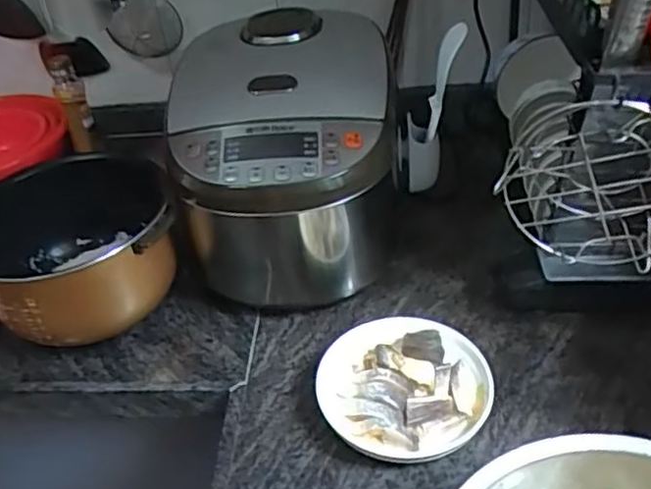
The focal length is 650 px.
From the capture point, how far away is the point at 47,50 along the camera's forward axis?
42.79 inches

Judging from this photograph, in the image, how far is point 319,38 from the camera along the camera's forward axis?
0.774m

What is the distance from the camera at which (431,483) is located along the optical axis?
0.600 meters

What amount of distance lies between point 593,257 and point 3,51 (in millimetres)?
1013

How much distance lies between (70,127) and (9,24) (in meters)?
0.214

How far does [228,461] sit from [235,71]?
42.3 centimetres

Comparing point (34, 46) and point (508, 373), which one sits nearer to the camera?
point (508, 373)

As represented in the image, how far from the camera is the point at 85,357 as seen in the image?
0.754 meters

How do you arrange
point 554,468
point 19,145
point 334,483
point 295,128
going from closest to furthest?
1. point 554,468
2. point 334,483
3. point 295,128
4. point 19,145

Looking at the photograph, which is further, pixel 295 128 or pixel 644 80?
pixel 295 128

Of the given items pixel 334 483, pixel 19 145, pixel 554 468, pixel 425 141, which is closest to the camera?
pixel 554 468

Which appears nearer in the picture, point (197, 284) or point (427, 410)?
point (427, 410)

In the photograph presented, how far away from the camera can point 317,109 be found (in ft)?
2.254

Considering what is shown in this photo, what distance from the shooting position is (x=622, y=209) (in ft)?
1.895

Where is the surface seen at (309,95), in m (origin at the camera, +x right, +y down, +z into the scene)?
(-0.018, -0.160, 0.700)

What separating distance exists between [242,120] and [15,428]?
0.593m

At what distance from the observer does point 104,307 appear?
0.690 meters

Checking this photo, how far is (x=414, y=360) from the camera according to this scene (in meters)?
0.679

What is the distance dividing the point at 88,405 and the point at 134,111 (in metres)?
0.625

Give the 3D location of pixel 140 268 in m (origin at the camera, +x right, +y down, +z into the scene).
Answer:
(-0.200, 0.026, 0.698)

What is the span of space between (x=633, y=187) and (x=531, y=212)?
9.4cm

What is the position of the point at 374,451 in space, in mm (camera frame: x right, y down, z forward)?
(45, 192, 613)

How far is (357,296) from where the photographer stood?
79.0 centimetres
